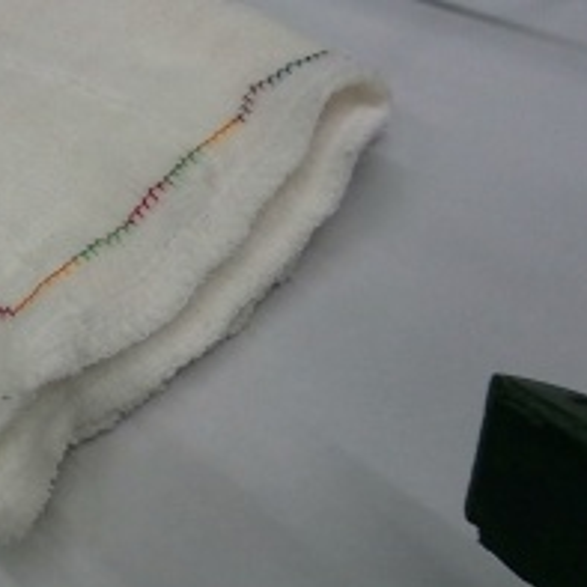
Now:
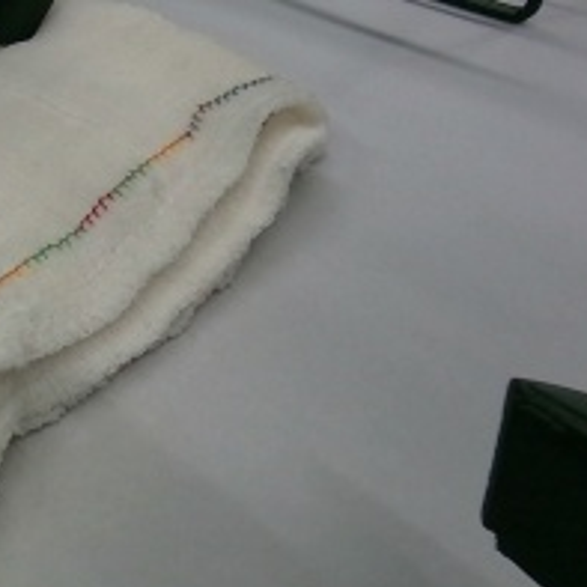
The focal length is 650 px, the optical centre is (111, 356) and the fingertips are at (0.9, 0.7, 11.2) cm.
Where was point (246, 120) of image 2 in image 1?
[305, 101]
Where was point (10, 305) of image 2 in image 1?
[61, 307]
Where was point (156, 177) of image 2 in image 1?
[208, 164]
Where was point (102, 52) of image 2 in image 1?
[141, 29]
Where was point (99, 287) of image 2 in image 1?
[154, 285]
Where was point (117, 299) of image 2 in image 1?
[173, 298]
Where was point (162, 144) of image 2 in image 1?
[213, 129]
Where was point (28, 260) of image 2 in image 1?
[76, 257]
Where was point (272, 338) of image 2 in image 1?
[338, 335]
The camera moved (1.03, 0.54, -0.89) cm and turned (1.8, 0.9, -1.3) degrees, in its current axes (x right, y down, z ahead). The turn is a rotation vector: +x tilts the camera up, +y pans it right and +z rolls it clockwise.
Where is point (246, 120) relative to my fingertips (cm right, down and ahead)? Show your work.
In image 1: (305, 101)
Lens distortion: small
Corrected for the turn = (305, 101) rotated by (-1.8, -0.9, 1.3) degrees = (297, 130)
Parallax in x = 297 - 246 = 51 px
Pixels from centre = 297 - 111 = 186 px
Depth = (focal length × move right - pixels from centre × move ahead) / parallax = (650 × 1.03 - 186 × (-0.89)) / 51 = (669.5 - (-165.54)) / 51 = 835.04 / 51 = 16.4 cm
Right of the camera = (x - centre x) × depth / focal length = (246 - 111) × 16.4 / 650 = 3.4 cm
Down from the camera = (y - centre y) × depth / focal length = (120 - 356) × 16.4 / 650 = -6.0 cm
From the fingertips = (right, down, depth) - fingertips = (3.4, -6.0, 16.4) - (0.9, 0.7, 11.2) = (2.5, -6.7, 5.2) cm
Is that point where the fingertips would close? no
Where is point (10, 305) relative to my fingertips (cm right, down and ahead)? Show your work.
In image 1: (61, 307)
Lens distortion: small
Corrected for the turn = (61, 307) rotated by (-1.8, -0.9, 1.3) degrees = (52, 326)
Parallax in x = 52 - 10 = 42 px
Pixels from centre = 52 - 111 = -59 px
Depth = (focal length × move right - pixels from centre × move ahead) / parallax = (650 × 1.03 - (-59) × (-0.89)) / 42 = (669.5 - 52.51) / 42 = 616.99 / 42 = 14.7 cm
Right of the camera = (x - centre x) × depth / focal length = (10 - 111) × 14.7 / 650 = -2.3 cm
Down from the camera = (y - centre y) × depth / focal length = (305 - 356) × 14.7 / 650 = -1.2 cm
From the fingertips = (right, down, depth) - fingertips = (-2.3, -1.2, 14.7) - (0.9, 0.7, 11.2) = (-3.2, -1.9, 3.5) cm
Is that point where the fingertips would close? no
